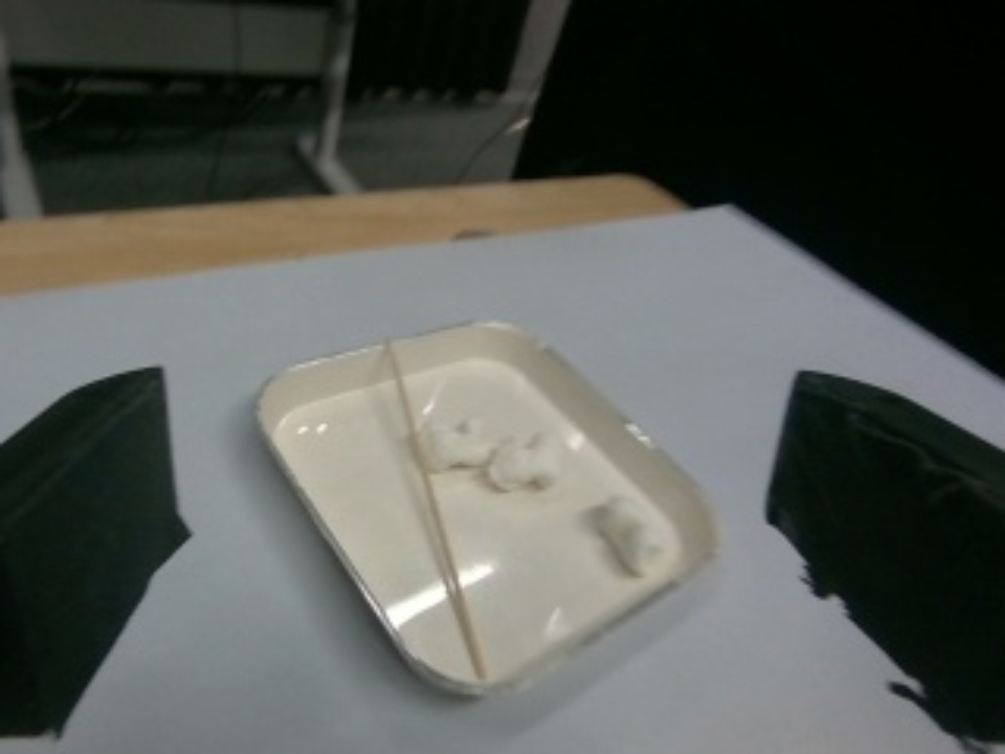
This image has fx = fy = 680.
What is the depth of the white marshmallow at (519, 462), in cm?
29.3
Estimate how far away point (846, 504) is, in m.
0.077
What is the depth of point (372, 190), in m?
1.754
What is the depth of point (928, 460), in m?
0.067
